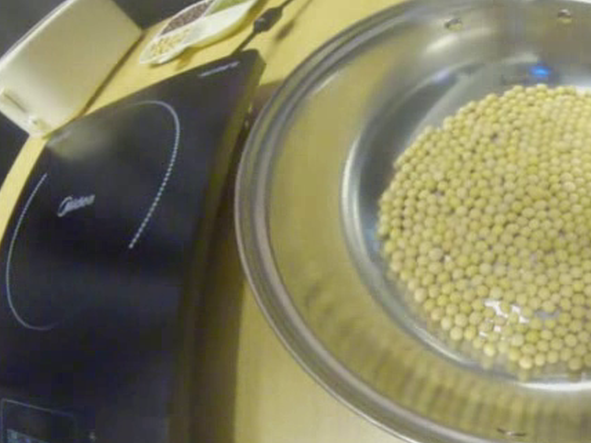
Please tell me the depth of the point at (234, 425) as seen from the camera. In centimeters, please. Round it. 22
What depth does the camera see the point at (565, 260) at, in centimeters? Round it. 18
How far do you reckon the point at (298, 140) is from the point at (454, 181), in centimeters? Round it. 9
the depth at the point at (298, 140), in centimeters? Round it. 22
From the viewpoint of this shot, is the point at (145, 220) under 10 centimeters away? no
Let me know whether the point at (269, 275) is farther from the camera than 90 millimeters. yes
